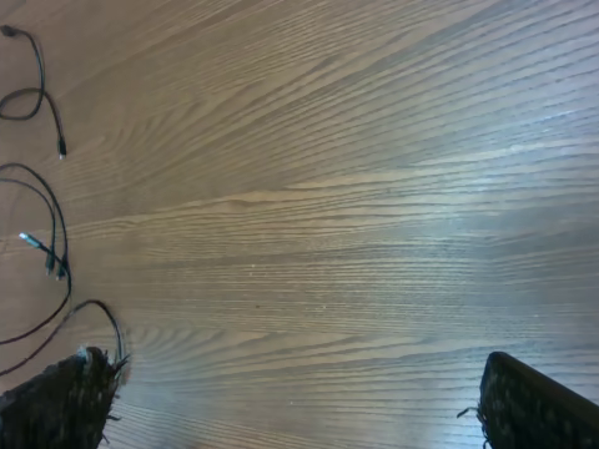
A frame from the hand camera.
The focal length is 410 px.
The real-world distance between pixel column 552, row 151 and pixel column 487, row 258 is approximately 3.9 inches.
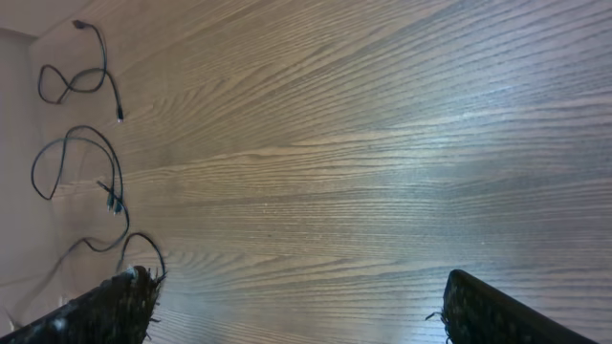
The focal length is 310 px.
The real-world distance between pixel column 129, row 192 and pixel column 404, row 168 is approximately 21.9 inches.
